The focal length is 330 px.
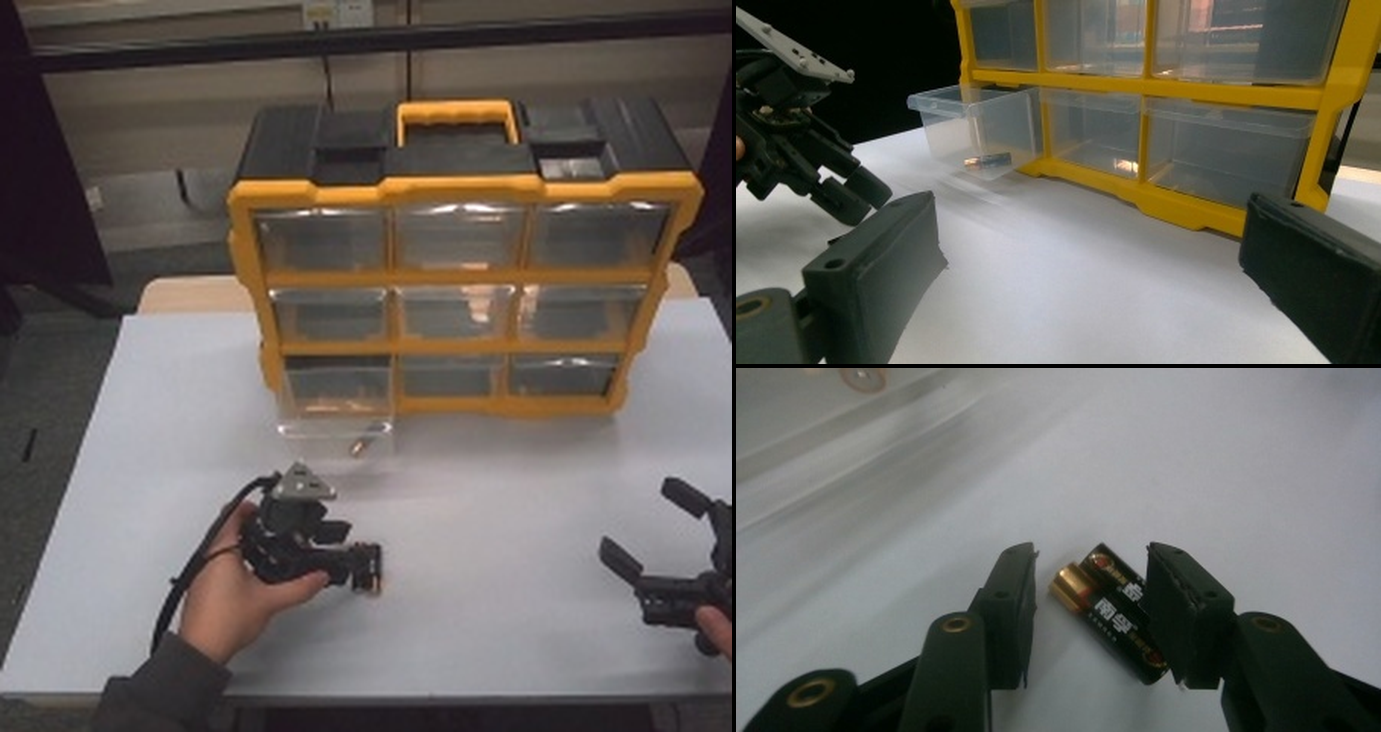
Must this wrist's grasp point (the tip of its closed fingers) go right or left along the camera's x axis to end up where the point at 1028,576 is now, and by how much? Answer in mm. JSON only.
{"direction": "left", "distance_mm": 18}

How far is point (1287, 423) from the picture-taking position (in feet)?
0.665

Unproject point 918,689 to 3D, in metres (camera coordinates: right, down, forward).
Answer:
(-0.022, 0.022, 0.052)

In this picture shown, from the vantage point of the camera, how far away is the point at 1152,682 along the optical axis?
112 mm

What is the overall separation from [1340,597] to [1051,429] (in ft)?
0.525

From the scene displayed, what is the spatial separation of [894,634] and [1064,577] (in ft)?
0.201

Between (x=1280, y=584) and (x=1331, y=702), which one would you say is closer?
(x=1331, y=702)

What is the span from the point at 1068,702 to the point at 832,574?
95 mm

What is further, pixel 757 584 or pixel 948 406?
pixel 948 406

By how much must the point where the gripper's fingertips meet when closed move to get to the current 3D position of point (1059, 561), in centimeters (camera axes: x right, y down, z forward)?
(-0.9, -0.3, 2.2)

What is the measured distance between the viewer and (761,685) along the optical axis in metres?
0.099

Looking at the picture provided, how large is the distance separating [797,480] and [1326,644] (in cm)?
23.0

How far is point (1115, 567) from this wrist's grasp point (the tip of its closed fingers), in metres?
0.016

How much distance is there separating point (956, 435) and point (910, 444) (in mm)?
20

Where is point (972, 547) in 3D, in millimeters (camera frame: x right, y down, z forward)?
(-34, -1, 131)

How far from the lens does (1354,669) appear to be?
0.140 metres

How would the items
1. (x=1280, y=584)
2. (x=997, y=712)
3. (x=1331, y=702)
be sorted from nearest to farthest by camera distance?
1. (x=1331, y=702)
2. (x=997, y=712)
3. (x=1280, y=584)

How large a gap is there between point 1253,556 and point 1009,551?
122 millimetres

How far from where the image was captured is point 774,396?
0.465 feet

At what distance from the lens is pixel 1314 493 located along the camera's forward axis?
0.595ft

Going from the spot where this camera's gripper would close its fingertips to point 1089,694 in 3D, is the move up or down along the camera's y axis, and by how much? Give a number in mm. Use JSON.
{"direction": "down", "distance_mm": 44}

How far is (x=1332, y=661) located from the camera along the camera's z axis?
14.0 cm

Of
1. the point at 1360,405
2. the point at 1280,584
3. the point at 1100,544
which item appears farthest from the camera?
the point at 1360,405

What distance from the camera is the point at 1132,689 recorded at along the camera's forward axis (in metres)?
0.120

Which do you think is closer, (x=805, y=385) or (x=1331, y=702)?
(x=1331, y=702)

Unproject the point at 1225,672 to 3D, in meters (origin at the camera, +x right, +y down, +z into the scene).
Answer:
(0.037, 0.027, 0.073)

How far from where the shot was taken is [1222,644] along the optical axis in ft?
0.239
